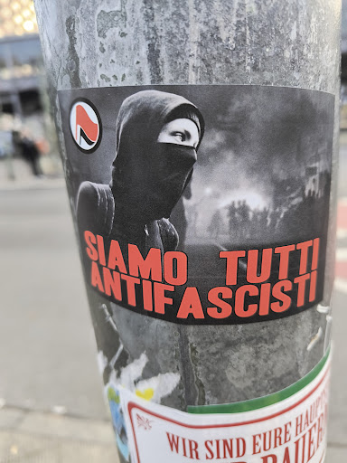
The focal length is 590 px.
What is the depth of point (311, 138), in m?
0.188
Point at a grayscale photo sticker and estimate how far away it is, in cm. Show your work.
Position in the image: (202, 199)
Endpoints: (67, 158), (324, 234)
Size in the image = √((324 - 67)² + (234 - 158)²) = 268 px
Actual size ≈ 8.7 cm
Distance from the camera = focal length · actual size / size in the image = 590 · 8.7 / 268 = 19.2 cm
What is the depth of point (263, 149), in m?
0.182
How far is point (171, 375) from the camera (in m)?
0.218
